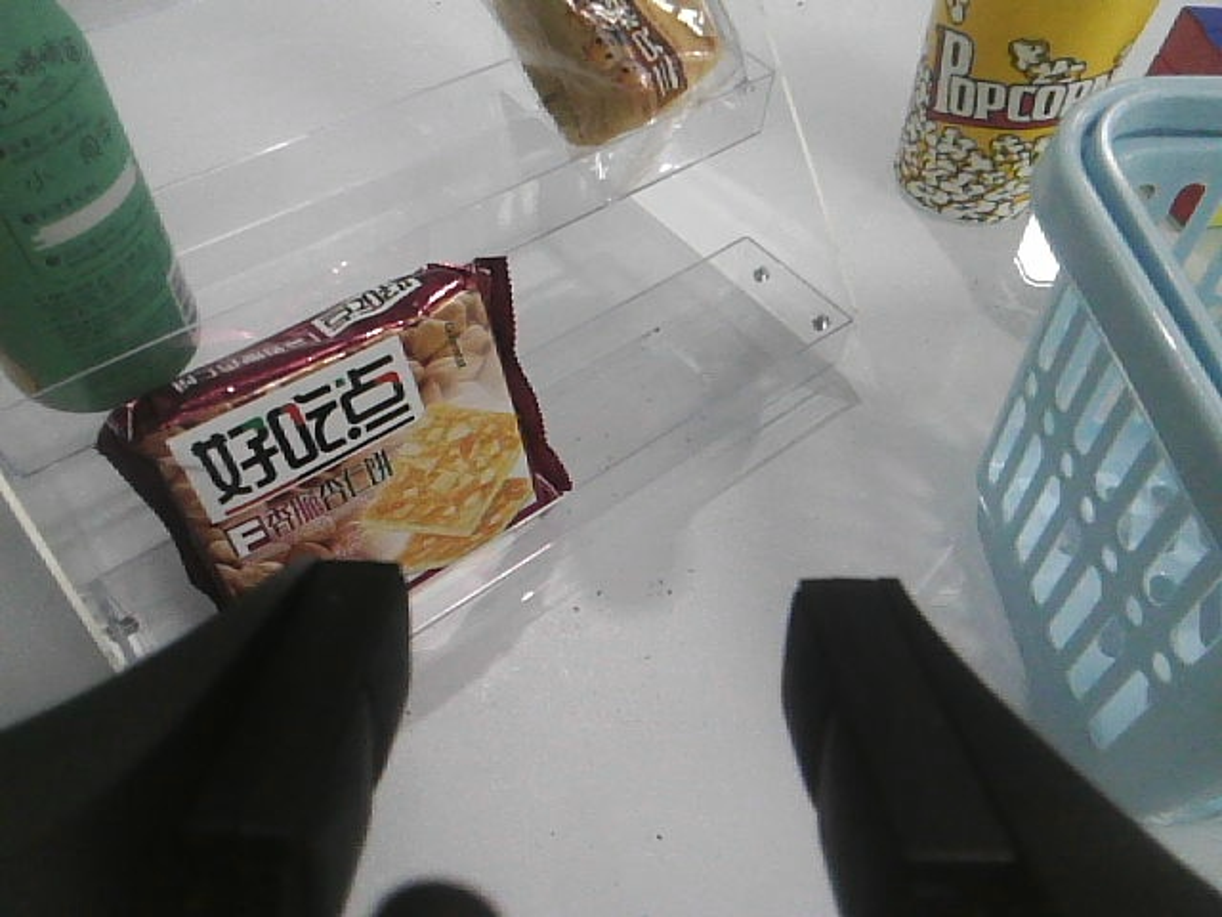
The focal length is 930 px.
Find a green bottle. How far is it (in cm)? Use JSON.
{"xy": [96, 300], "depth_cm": 29.0}
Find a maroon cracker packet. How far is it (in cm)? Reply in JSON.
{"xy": [375, 430], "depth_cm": 32.8}
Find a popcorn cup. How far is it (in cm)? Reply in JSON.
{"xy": [1007, 65], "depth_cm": 47.7}
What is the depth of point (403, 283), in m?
0.336
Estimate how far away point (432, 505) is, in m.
0.362
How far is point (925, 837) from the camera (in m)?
0.072
